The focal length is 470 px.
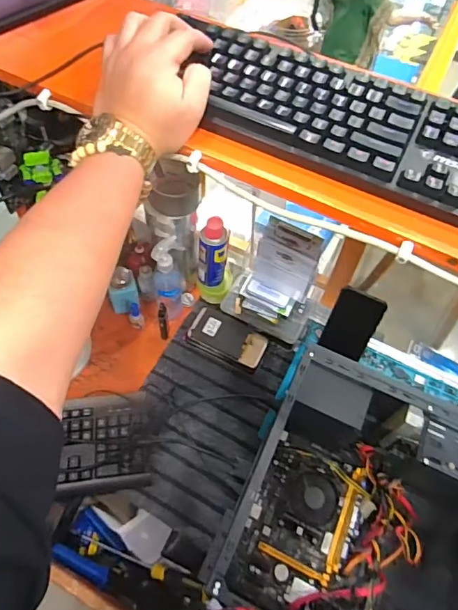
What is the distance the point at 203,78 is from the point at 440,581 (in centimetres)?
74.9

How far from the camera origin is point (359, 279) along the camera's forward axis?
1832mm

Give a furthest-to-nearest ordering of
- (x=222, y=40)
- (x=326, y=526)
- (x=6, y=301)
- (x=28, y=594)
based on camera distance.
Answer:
(x=326, y=526), (x=222, y=40), (x=6, y=301), (x=28, y=594)

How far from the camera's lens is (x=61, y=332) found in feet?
1.012

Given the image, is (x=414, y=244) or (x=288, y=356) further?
(x=288, y=356)

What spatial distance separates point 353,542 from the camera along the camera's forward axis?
715 mm

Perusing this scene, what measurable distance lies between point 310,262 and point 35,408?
21.98 inches

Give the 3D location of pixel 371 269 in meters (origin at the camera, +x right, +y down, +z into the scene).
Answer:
(0.550, -0.145, 1.793)

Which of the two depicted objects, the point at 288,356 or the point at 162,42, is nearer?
the point at 162,42

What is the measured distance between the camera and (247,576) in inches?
27.59

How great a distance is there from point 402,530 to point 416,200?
1.644 feet

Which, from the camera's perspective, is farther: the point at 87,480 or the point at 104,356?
the point at 104,356

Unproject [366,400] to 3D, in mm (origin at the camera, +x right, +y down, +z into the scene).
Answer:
(195, 132, 681)

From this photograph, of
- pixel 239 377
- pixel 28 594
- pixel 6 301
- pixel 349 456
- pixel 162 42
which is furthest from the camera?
pixel 239 377

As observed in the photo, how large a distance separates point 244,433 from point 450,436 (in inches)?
12.73

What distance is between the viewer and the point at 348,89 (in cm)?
43.4

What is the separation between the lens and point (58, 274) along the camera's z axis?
310 mm

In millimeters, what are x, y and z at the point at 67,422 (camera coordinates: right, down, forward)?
(-269, 192, 795)

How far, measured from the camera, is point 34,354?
0.285m

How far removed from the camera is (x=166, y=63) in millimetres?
397

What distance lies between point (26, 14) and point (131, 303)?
0.507 m

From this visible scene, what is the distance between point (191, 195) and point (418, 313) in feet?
4.295

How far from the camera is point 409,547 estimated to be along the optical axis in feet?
2.216
